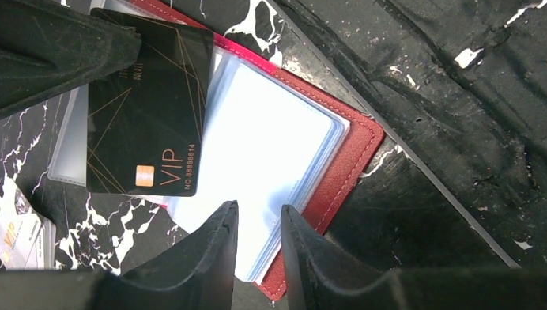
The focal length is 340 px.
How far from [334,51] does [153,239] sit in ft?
0.518

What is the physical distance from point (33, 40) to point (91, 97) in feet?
0.098

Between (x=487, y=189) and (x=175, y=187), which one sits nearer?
(x=487, y=189)

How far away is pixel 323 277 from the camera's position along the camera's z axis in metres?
0.068

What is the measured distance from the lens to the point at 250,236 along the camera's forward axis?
0.557 feet

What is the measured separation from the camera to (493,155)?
0.453 ft

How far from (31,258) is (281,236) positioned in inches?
9.87

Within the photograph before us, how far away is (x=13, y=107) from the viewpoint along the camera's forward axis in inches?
5.24

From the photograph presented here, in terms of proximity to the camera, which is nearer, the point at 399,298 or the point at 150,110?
the point at 399,298

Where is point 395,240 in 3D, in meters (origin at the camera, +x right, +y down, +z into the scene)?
(0.053, 0.037, 0.147)

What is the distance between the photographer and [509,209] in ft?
0.460

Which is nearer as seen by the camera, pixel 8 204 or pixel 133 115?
pixel 133 115

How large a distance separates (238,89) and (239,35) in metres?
0.029

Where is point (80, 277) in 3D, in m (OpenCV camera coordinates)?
(-0.019, 0.012, 0.032)

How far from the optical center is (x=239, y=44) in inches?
6.76

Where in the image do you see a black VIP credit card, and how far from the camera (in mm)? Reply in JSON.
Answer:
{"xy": [149, 96], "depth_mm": 161}

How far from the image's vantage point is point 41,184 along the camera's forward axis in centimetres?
27.5

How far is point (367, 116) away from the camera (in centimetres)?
14.8
